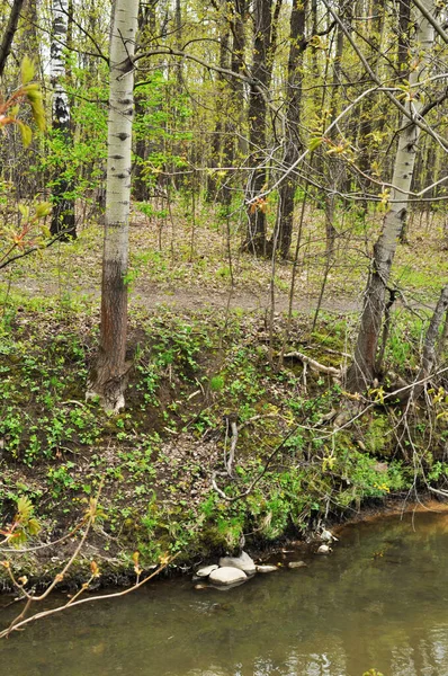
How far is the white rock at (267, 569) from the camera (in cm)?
639.8
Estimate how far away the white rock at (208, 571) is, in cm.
614.8
